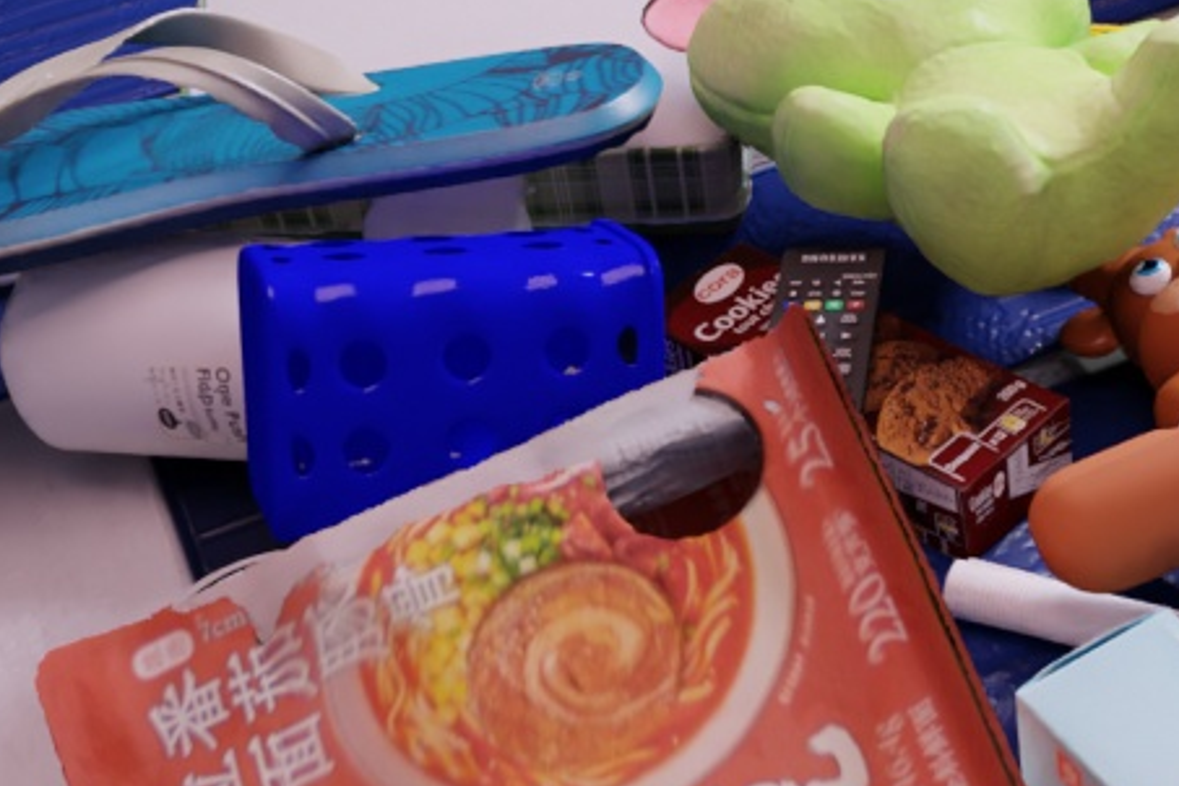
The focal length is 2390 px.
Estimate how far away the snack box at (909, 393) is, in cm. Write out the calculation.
Opposite edges: (709, 264), (1028, 509)
True span ~ 12.9 cm
Span in the image = sqrt((1028 - 709)**2 + (509 - 264)**2) = 402 px
Distance from the camera = focal length * true span / span in the image = 2390 * 12.9 / 402 = 76.7 cm
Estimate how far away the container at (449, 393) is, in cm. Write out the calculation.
Opposite edges: (241, 369), (671, 369)
True span ~ 12.9 cm
Span in the image = 671 - 241 = 430 px
Distance from the camera = focal length * true span / span in the image = 2390 * 12.9 / 430 = 71.7 cm
